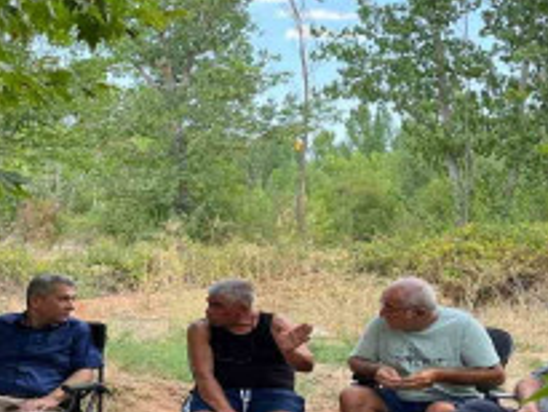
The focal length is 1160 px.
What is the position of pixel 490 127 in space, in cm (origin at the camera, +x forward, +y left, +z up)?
(1970, -359, 131)

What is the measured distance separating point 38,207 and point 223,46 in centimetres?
533

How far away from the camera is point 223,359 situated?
5.91 meters

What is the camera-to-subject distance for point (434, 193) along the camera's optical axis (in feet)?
83.2

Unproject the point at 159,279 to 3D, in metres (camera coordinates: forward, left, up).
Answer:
(17.00, 1.70, -1.08)

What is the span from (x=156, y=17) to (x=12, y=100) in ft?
2.75

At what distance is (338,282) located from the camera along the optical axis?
636 inches

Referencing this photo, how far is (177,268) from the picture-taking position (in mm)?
17114

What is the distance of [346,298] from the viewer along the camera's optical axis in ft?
49.1

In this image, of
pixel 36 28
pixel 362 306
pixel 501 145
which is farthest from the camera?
pixel 501 145

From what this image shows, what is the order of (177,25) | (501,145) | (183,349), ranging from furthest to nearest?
(177,25), (501,145), (183,349)

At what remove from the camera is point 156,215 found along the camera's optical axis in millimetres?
24397

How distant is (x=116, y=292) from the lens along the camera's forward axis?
58.1 feet

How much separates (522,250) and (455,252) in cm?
89

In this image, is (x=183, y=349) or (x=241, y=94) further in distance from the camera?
(x=241, y=94)

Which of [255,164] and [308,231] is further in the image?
[255,164]

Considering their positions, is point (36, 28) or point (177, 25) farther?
point (177, 25)

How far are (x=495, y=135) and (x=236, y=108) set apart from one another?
24.7 ft

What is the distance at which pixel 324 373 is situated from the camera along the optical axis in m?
10.2

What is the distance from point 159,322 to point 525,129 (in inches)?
324

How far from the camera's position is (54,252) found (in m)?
19.8

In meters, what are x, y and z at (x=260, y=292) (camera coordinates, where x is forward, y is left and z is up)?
(15.81, 0.19, -1.18)

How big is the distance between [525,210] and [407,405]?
1526cm
